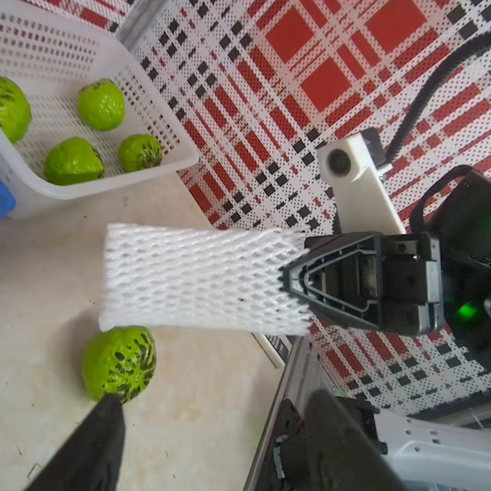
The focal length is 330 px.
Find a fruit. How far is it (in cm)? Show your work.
Location: (120, 357)
Opposite edges: (83, 365), (155, 365)
Size in pixels = 155 − 83 = 72 px
Physical size ≈ 6.9 cm
Depth = focal length × physical size / size in pixels = 330 × 6.9 / 72 = 31.6 cm
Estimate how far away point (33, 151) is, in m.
0.436
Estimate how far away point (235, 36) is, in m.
0.668
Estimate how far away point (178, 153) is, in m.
0.582
